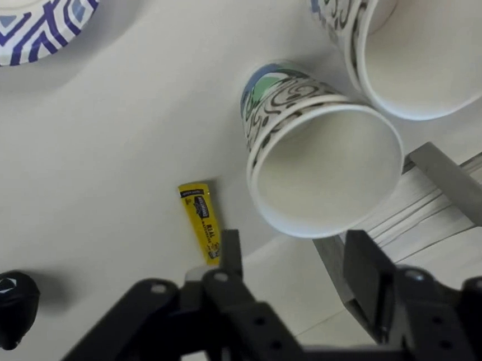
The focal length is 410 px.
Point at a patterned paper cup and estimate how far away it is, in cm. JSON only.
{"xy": [323, 168], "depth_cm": 27.8}
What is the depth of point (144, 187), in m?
0.37
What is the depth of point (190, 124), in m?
0.34
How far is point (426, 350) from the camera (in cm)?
8.6
